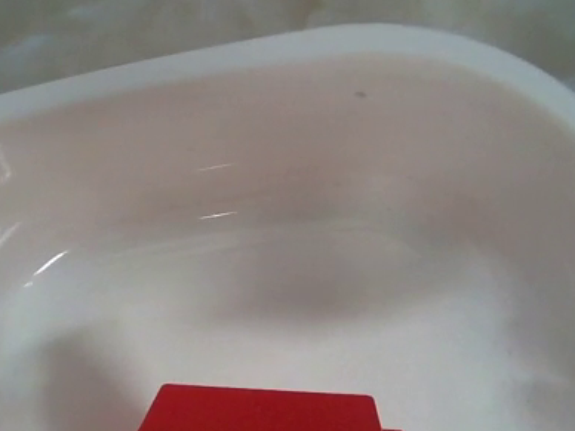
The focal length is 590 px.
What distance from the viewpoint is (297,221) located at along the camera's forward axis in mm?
155

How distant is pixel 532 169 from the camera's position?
0.361 feet

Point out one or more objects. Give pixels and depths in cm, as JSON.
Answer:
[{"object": "white tub", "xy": [236, 58], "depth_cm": 10.2}]

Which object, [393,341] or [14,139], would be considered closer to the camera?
[14,139]

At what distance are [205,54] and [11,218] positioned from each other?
6.9 centimetres

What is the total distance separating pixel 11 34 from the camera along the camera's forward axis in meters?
0.180

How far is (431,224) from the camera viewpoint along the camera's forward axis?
5.88 inches

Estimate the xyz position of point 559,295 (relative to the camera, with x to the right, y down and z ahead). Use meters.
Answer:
(0.054, 0.016, 0.118)

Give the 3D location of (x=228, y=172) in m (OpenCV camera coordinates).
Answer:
(-0.014, -0.010, 0.143)

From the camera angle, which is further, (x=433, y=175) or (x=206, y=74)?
(x=433, y=175)

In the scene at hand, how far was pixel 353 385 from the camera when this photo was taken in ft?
0.486

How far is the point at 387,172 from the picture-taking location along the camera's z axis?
0.480ft

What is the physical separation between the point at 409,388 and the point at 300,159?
0.064 m

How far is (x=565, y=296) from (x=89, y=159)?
10.2cm

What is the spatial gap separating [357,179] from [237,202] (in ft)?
0.103

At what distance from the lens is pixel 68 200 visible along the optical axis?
140 mm

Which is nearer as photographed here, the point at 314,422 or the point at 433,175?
the point at 314,422

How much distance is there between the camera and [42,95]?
0.105 metres
